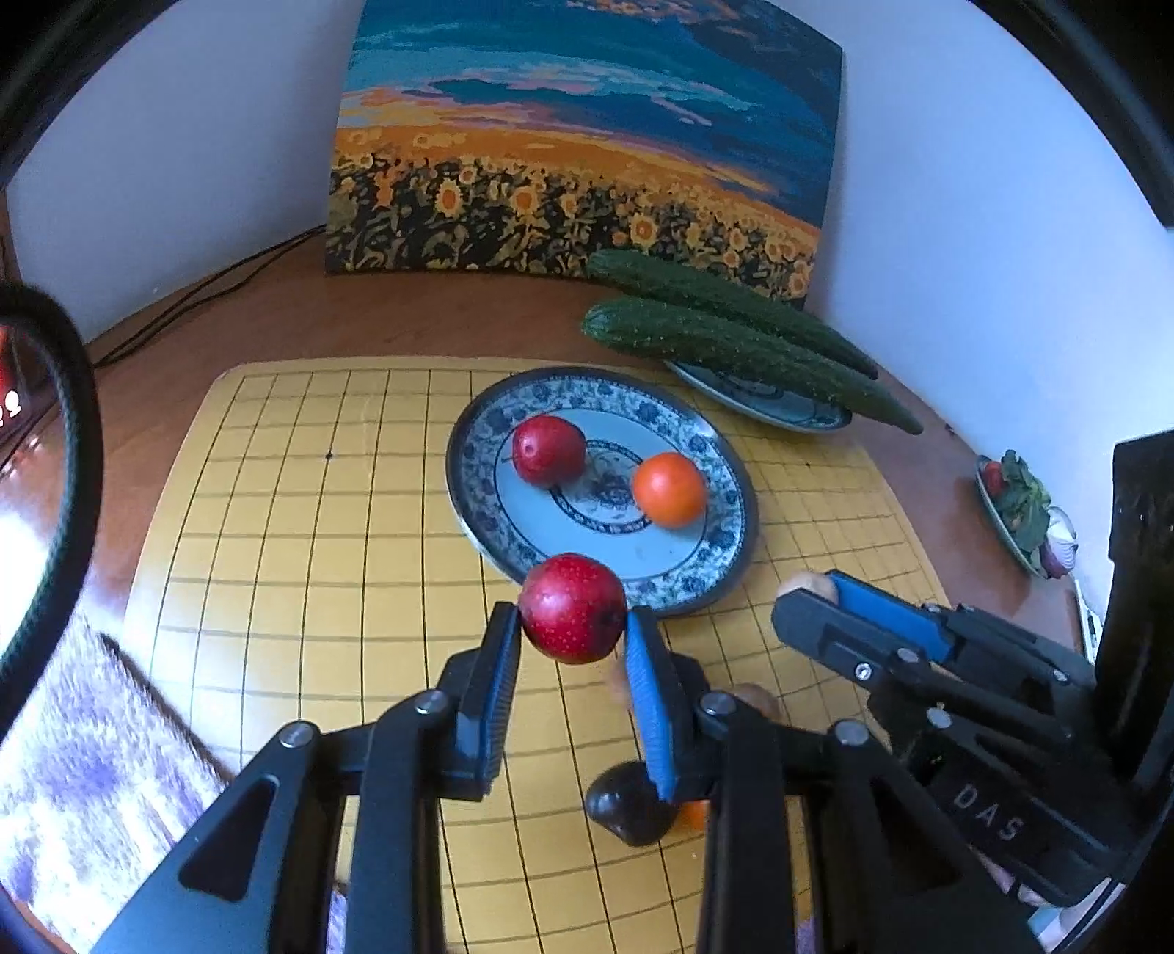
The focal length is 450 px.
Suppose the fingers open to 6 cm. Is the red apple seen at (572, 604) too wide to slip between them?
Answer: nope
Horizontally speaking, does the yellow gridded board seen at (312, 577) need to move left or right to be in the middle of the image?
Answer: right
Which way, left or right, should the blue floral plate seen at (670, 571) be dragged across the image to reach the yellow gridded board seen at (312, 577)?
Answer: left
